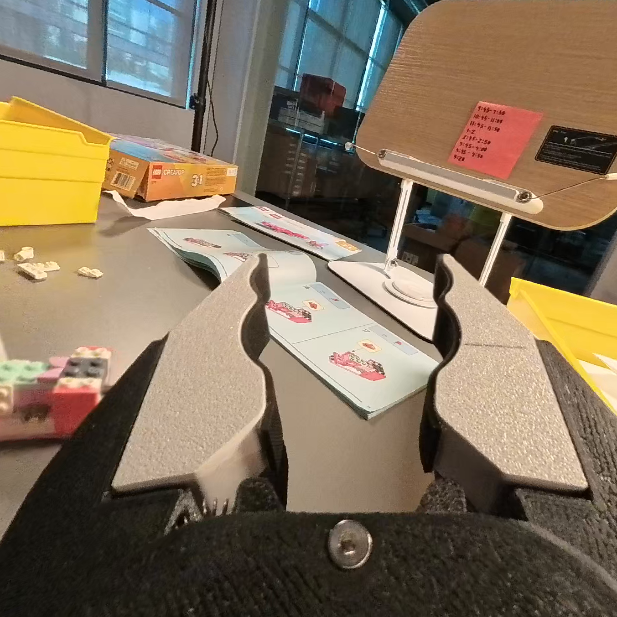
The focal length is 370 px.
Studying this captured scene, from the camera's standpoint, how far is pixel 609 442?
6.2 cm

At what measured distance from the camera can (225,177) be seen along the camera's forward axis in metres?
0.756

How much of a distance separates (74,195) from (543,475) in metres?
0.494

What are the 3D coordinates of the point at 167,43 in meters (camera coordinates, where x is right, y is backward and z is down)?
(-1.179, -3.178, -2.266)

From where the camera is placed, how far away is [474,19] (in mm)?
414

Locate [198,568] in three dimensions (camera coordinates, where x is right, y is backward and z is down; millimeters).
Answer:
(-14, -52, 34)

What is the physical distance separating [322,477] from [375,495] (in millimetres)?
30

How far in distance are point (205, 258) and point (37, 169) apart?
0.180 metres

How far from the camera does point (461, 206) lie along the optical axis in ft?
13.875

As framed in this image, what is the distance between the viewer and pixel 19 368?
18.9cm

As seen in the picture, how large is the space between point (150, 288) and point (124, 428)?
0.982 feet

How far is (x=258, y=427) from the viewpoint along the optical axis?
74 mm

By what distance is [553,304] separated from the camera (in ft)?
0.944

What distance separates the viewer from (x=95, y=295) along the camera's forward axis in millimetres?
324

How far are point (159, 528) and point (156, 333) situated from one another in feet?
0.817

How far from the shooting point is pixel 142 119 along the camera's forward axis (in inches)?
126.68

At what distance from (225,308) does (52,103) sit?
3439mm

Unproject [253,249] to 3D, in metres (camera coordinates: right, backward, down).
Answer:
(-0.072, -0.515, -0.083)
